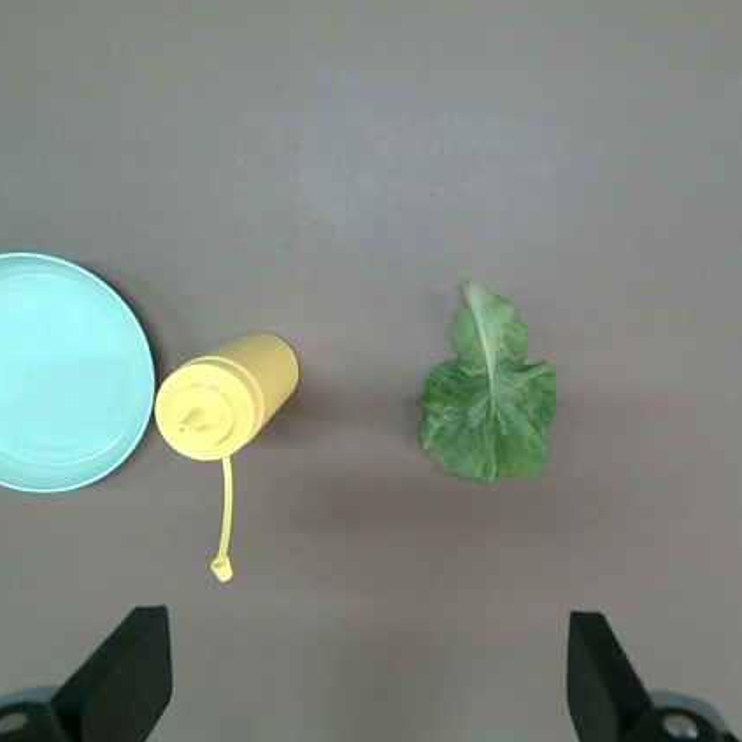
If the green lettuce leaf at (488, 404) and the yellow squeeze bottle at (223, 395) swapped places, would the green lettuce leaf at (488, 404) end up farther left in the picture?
yes
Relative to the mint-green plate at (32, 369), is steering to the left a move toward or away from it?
toward
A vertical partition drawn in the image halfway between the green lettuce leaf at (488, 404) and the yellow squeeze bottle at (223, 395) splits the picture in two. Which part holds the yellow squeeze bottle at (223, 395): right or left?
left
